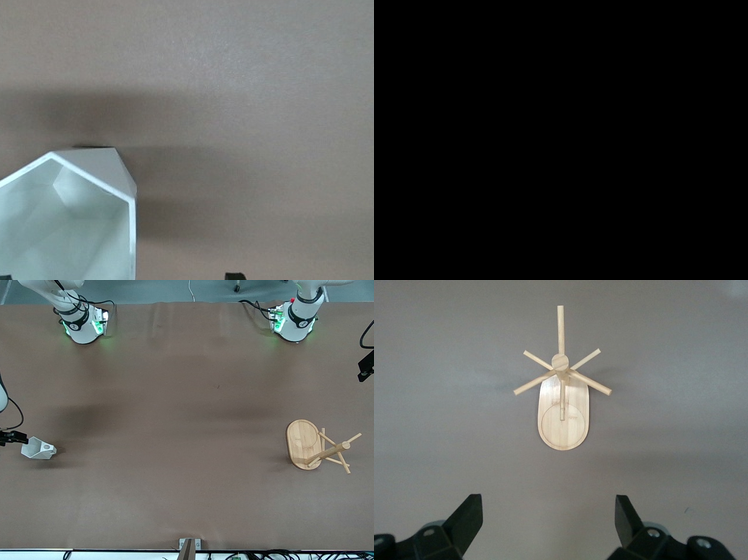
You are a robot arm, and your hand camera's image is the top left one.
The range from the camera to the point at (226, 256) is 28.7 cm.
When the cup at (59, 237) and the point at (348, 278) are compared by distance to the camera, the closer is the cup at (59, 237).
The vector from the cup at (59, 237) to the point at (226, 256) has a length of 12.5 cm.
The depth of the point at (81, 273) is 20.2 cm.
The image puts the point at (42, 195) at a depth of 25.0 cm.
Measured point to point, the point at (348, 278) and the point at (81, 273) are 20.5 cm apart.
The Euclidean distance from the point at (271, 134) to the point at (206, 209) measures 7.2 cm.
